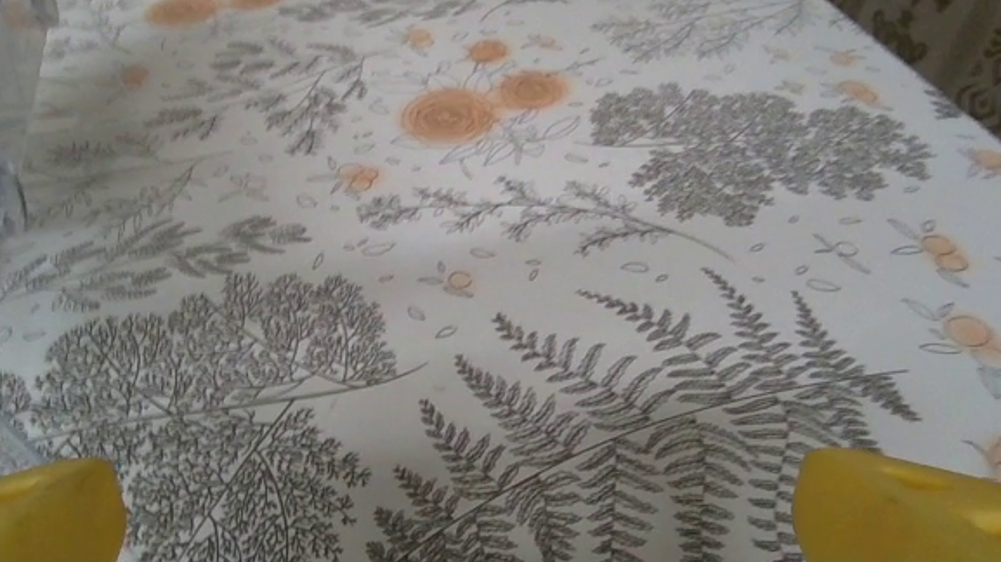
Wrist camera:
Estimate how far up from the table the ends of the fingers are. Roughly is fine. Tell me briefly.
I'd estimate 80 millimetres.

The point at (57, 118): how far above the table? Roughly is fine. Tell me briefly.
It's 0 millimetres up.

